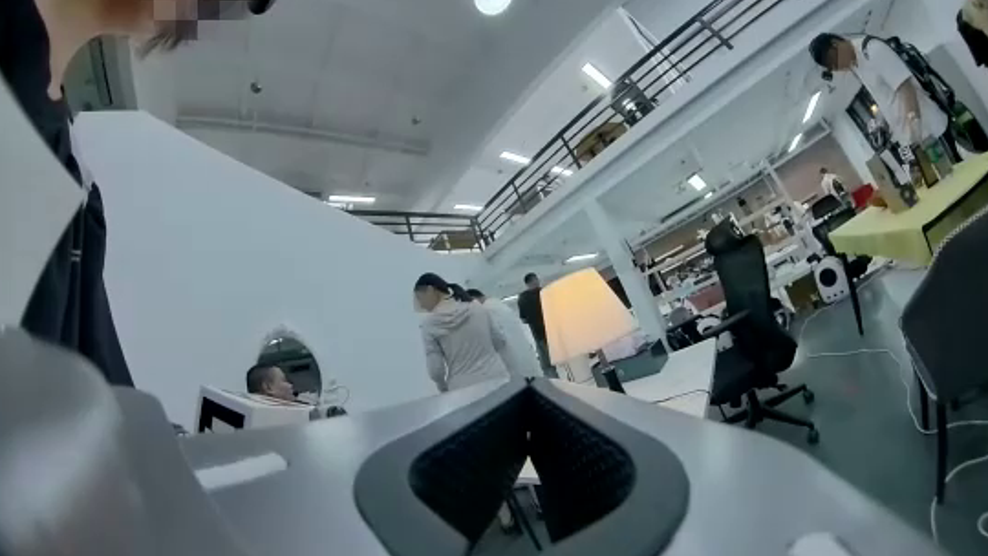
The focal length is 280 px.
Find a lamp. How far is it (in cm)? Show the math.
Pixel: (586, 317)
Edge pixels: (561, 278), (597, 350)
Size in pixels = √((597 − 561)² + (350 − 278)²) = 80 px
Actual size ≈ 16.4 cm
Depth = focal length × actual size / size in pixels = 280 × 16.4 / 80 = 57.4 cm
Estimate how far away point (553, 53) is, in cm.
408.1
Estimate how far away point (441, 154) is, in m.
6.096
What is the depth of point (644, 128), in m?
3.075
